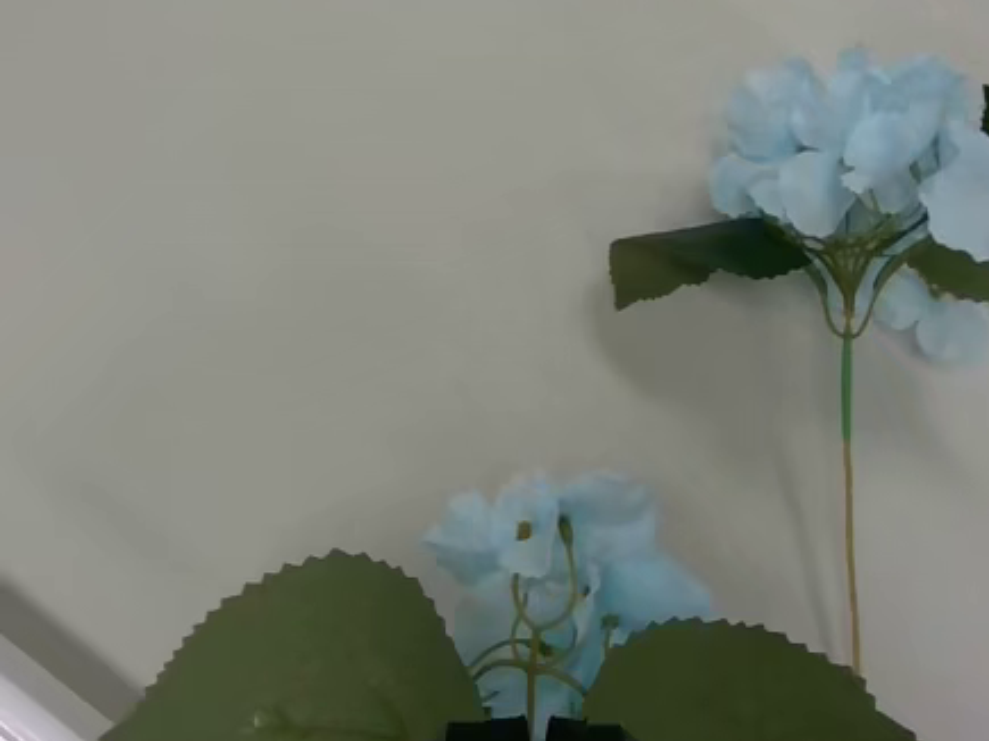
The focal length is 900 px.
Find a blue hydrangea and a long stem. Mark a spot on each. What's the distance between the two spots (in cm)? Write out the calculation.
Blue hydrangea: pixel (862, 144), depth ≈ 32.5 cm
Long stem: pixel (846, 339), depth ≈ 42.8 cm
Offset across the image ≈ 8.1 cm
Depth offset = 42.8 − 32.5 = 10.3 cm
Straight-line distance = √(offset across the image² + depth offset²) = √(8.1² + 10.3²) = 13.1 cm
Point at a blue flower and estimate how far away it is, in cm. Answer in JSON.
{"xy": [942, 330], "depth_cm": 44.9}
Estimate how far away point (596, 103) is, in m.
0.44
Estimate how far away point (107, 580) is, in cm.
32.5
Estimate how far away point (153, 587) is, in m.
0.33
